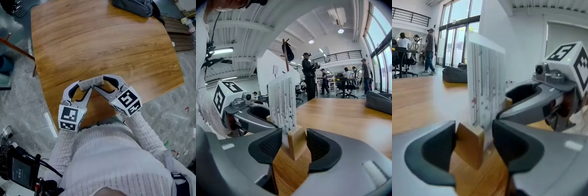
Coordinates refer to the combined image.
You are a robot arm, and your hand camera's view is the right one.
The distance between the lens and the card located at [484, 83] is 9 cm.
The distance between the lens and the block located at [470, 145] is 9 cm.
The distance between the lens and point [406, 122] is 20 cm.
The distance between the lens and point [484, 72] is 9 cm.
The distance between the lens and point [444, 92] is 48 cm.
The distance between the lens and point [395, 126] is 17 cm.
